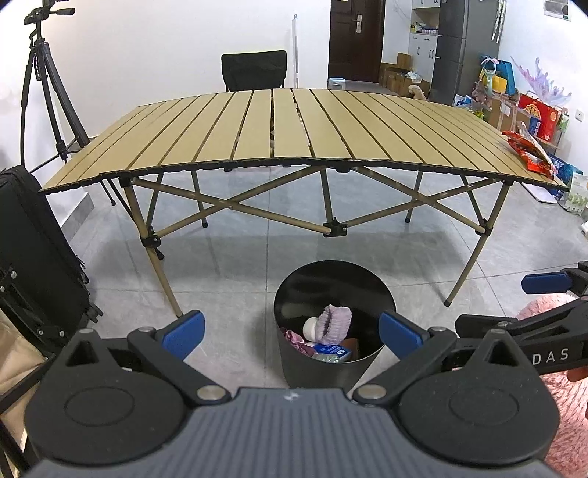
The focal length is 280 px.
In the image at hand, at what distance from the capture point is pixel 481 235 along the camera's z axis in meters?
0.576

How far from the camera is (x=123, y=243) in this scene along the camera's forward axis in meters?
0.980

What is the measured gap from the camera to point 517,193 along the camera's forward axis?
1.344 metres

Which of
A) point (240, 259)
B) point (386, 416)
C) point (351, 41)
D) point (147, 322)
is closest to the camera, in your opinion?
point (386, 416)

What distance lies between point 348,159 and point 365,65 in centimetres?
423.9

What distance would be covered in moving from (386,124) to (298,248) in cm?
54.7

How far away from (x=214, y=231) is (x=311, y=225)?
0.602 metres

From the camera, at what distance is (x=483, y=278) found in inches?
33.45

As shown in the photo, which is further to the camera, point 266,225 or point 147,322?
point 266,225

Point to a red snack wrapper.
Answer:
(529,153)

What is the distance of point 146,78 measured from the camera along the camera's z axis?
159.3 cm

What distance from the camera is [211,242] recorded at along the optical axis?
98.6 cm

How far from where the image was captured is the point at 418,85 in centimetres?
301.6

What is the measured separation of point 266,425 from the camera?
0.158ft

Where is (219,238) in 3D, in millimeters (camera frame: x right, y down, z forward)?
(-272, -28, 1000)

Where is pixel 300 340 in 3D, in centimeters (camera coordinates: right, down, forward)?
(1.8, 21.5, 60.0)

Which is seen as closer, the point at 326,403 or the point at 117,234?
the point at 326,403

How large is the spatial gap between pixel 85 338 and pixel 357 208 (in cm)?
114.7
